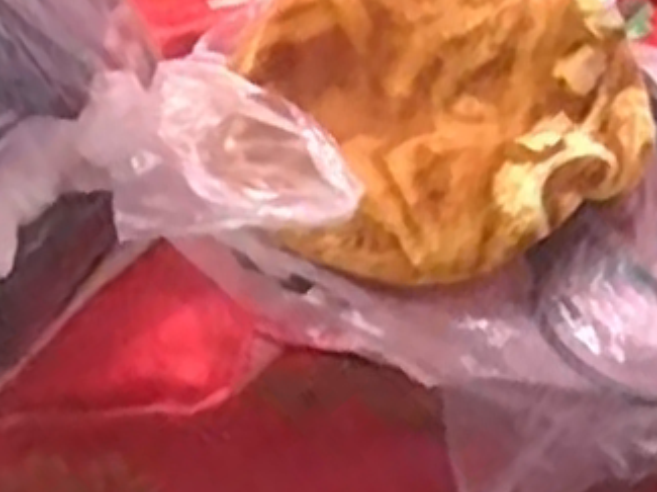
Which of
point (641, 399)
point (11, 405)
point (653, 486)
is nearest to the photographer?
point (641, 399)

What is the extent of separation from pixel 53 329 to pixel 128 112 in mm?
134

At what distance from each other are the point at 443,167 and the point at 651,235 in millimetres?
140

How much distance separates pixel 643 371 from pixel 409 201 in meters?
0.161

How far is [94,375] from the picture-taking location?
78.8cm

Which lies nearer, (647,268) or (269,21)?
(647,268)

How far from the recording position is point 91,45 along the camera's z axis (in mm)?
737

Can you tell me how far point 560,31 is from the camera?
0.804 meters

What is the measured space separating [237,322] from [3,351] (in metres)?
0.134

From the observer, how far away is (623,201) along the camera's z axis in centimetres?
78.6

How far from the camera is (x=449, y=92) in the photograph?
2.698ft

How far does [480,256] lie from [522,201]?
0.038 m

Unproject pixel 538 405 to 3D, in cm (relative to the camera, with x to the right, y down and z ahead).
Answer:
(11.5, 8.7, 71.0)

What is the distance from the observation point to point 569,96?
0.808 metres

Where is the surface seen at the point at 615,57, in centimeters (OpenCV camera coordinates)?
(18.0, -11.8, 81.2)

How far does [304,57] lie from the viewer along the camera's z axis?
2.776 ft

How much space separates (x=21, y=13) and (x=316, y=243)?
0.199 meters

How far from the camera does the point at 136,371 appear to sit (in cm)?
78.1

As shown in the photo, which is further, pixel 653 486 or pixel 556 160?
pixel 653 486

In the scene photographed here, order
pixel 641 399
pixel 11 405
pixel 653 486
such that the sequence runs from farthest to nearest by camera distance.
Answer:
pixel 653 486
pixel 11 405
pixel 641 399

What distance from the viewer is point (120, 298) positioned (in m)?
0.801

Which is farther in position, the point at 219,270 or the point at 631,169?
the point at 219,270

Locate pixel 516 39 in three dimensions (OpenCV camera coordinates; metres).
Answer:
(0.117, -0.129, 0.815)
